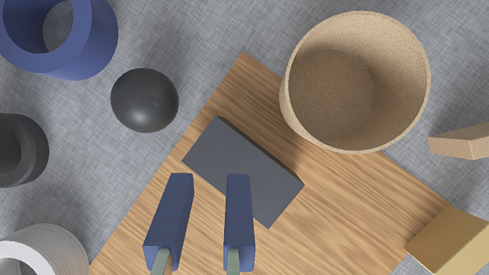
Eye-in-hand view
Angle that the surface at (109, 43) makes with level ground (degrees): 90
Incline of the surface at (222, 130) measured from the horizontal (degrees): 0
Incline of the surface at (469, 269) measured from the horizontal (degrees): 0
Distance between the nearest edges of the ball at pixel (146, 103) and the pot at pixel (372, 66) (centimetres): 10.6
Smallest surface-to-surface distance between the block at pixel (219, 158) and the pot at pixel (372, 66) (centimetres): 3.4
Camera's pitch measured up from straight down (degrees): 4
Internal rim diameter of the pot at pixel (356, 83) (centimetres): 10.6
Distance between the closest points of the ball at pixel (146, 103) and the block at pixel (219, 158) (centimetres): 3.8
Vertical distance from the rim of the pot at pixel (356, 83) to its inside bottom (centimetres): 8.2
